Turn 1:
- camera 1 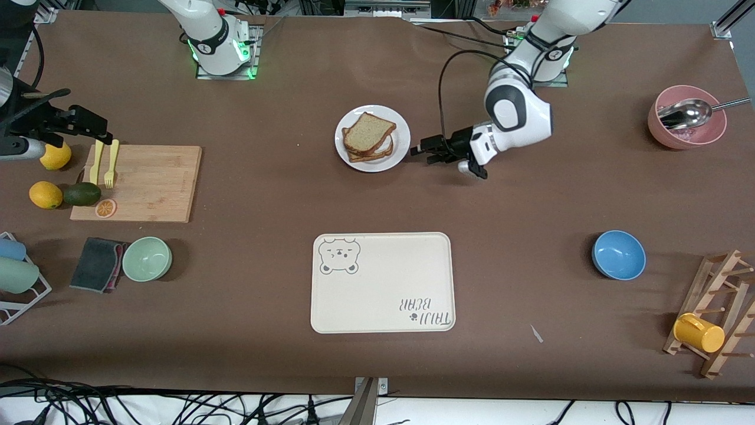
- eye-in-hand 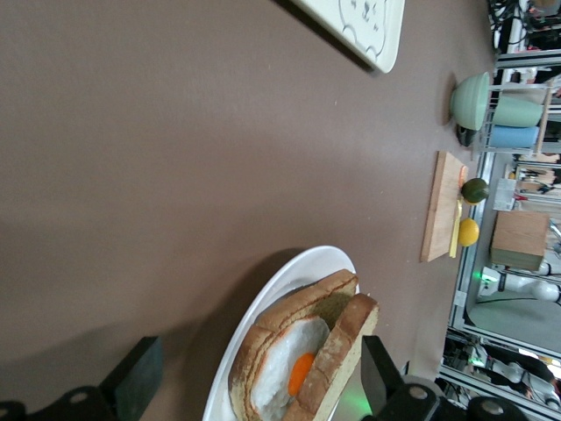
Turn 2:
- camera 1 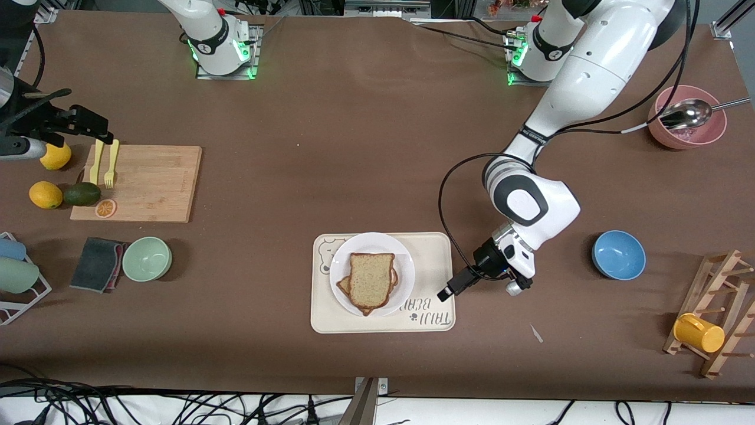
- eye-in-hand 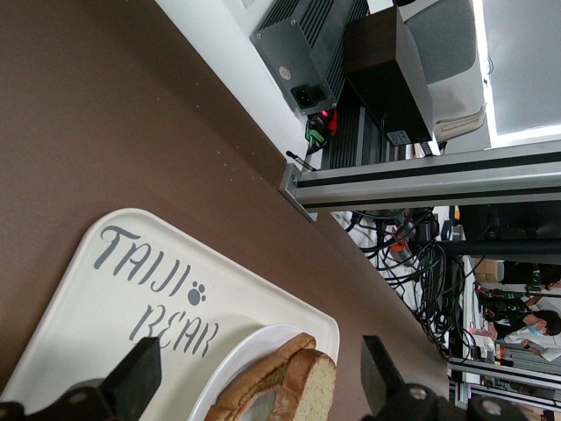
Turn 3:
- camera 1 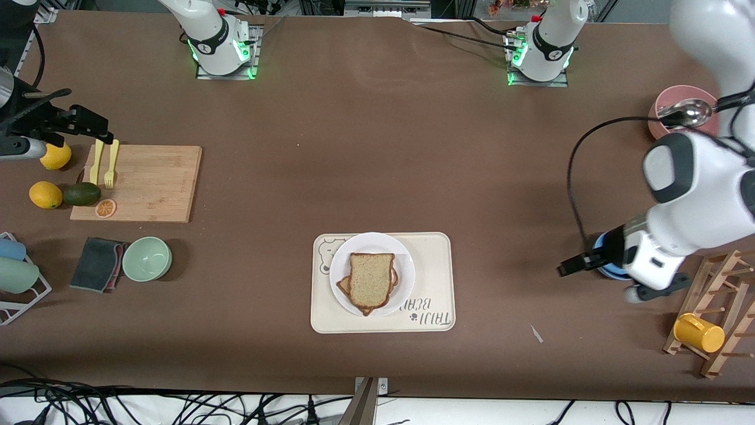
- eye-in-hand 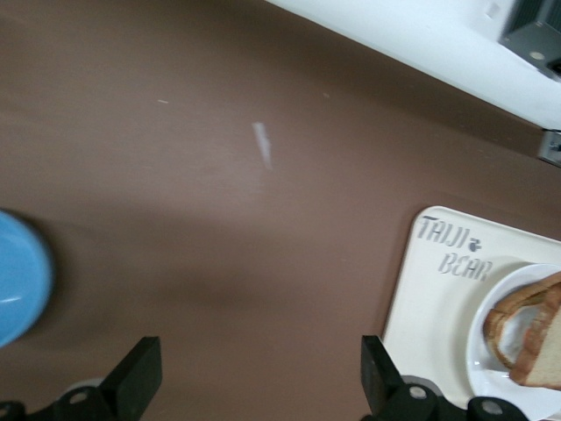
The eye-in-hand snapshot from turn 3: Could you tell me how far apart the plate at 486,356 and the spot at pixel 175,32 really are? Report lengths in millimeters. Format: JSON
{"estimate_mm": 586}
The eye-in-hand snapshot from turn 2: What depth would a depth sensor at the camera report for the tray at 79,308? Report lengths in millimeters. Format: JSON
{"estimate_mm": 211}
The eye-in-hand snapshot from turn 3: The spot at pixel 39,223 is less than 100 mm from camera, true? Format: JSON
{"estimate": false}
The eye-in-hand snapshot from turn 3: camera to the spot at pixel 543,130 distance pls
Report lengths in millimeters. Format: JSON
{"estimate_mm": 485}
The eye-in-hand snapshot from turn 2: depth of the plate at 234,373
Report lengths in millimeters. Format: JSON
{"estimate_mm": 318}
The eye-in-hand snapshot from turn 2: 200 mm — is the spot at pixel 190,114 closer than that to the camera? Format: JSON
{"estimate": false}
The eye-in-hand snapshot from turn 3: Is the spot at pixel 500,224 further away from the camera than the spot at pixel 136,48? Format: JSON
{"estimate": true}
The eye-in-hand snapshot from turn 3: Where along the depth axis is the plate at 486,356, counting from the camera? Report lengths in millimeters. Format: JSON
{"estimate_mm": 487}
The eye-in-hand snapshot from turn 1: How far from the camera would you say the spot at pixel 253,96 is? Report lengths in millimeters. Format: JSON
{"estimate_mm": 233}
